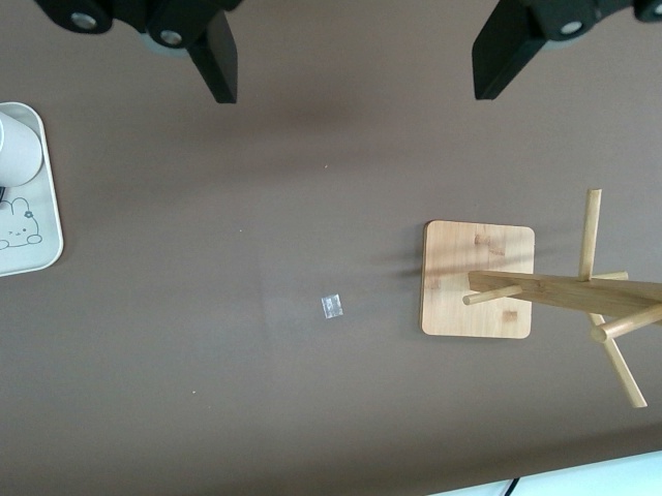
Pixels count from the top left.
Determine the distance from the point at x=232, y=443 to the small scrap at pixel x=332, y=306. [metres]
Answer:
0.226
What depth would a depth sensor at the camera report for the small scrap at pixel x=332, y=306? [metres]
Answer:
0.549
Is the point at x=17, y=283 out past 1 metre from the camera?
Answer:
no
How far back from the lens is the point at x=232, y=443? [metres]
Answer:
0.532
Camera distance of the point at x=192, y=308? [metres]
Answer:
0.531
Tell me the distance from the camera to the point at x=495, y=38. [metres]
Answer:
0.129
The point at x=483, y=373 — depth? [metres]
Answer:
0.567
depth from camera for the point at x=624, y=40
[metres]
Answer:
0.602
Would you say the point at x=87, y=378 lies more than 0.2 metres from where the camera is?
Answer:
yes
